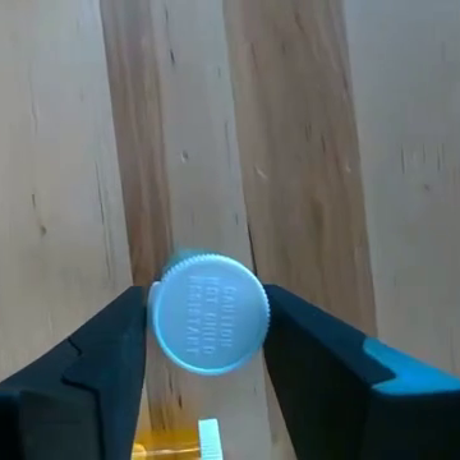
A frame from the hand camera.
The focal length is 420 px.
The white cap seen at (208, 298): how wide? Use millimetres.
~26 millimeters
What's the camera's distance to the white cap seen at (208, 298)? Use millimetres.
~90 millimeters
